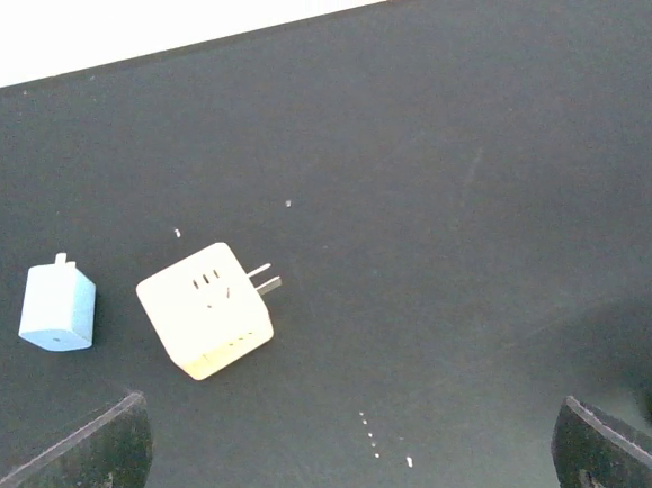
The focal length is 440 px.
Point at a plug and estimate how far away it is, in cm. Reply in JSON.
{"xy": [206, 309], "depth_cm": 24.5}
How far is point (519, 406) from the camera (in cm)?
29.1
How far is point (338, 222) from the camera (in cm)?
34.0
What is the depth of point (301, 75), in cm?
40.3
